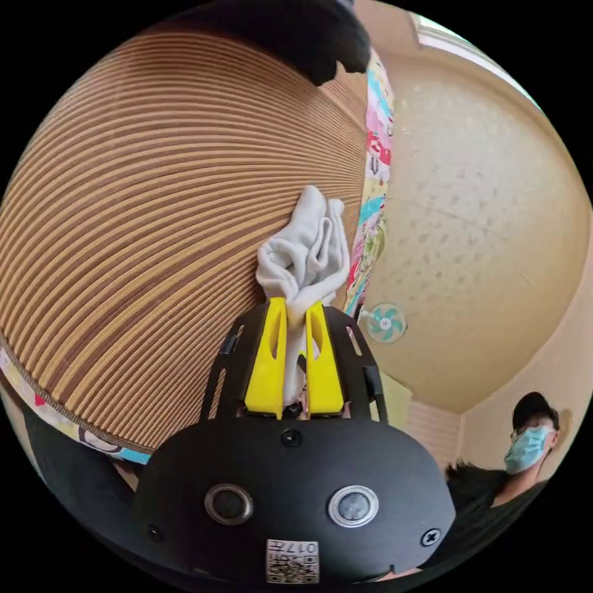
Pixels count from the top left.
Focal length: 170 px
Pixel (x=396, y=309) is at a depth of 5 ft.
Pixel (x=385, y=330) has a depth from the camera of 5 ft.
